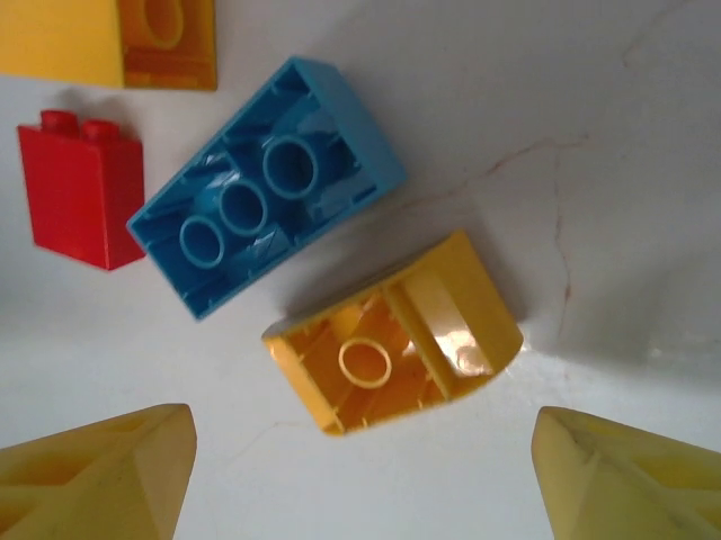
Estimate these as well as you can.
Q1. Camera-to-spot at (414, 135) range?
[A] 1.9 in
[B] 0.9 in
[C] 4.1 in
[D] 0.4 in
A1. C

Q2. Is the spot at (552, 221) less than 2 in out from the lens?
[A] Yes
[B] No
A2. B

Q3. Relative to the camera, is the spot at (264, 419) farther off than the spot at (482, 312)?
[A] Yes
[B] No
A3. A

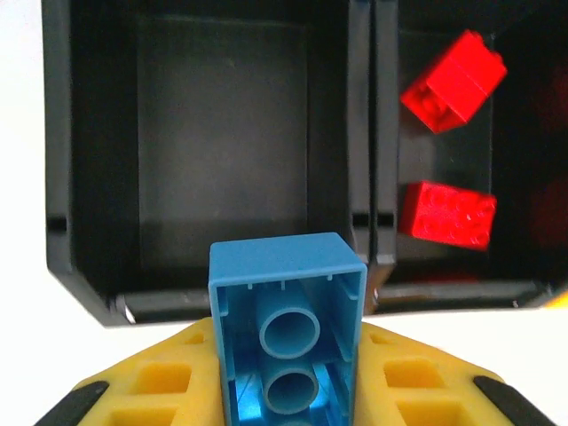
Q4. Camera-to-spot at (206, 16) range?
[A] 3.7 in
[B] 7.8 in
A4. B

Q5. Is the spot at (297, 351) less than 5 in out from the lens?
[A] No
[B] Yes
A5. B

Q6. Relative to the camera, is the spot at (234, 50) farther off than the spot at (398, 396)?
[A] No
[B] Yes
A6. B

